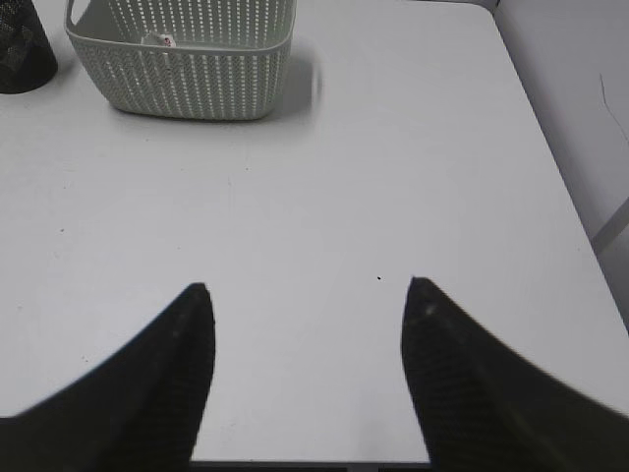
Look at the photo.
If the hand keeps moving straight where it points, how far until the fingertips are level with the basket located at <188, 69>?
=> 347 mm
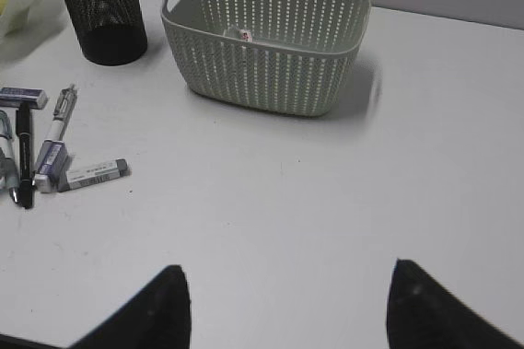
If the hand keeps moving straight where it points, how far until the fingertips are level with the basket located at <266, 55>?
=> 358 mm
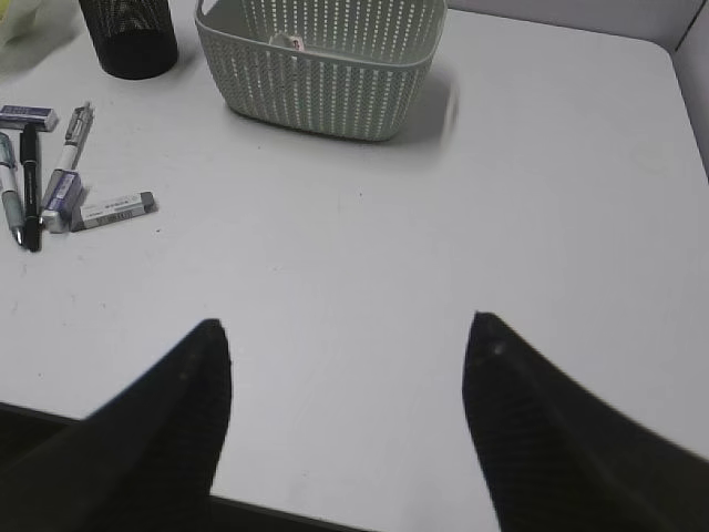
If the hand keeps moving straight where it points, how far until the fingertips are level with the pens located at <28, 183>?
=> 329 mm
